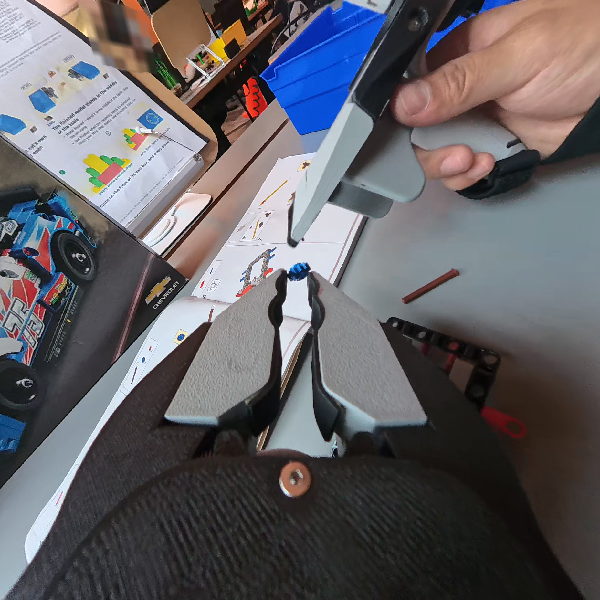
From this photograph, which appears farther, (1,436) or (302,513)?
(1,436)

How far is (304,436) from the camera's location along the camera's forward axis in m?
0.169

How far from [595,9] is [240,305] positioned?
0.200 m

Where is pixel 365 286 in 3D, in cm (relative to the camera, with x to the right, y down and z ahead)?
(5.4, -1.1, 21.1)

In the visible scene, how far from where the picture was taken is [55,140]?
34.7 cm

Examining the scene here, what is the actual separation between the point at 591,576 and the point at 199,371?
0.511 feet

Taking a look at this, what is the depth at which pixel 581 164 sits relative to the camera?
0.589ft

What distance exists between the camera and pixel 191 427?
6.3 centimetres

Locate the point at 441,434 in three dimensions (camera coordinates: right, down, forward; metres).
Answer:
(0.033, 0.031, 0.061)

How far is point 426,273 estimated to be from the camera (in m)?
0.191

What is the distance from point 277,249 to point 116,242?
0.180 metres

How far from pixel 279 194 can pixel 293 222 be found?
24.8 cm

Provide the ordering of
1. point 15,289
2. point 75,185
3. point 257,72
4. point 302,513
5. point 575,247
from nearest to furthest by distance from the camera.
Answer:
point 302,513
point 575,247
point 15,289
point 75,185
point 257,72

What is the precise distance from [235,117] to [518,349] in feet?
13.657

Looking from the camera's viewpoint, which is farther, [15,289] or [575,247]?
[15,289]

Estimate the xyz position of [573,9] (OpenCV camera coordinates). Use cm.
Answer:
(12.1, -12.9, 11.4)

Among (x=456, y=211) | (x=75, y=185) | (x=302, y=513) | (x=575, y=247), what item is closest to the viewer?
(x=302, y=513)

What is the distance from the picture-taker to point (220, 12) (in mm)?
3004

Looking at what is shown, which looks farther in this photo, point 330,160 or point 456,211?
point 456,211

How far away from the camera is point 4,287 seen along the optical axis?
247 millimetres

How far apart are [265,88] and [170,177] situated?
86.18 inches

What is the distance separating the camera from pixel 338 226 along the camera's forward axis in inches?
10.19

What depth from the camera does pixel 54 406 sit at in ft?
0.997
